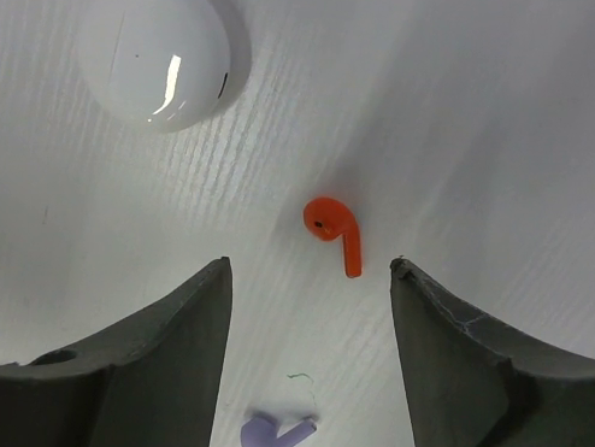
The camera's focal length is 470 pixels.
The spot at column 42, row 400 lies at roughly 47 mm from the camera.
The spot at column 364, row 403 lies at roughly 193 mm from the camera.
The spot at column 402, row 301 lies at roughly 125 mm from the camera.
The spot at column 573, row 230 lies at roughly 153 mm from the camera.
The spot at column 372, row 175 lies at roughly 161 mm from the camera.
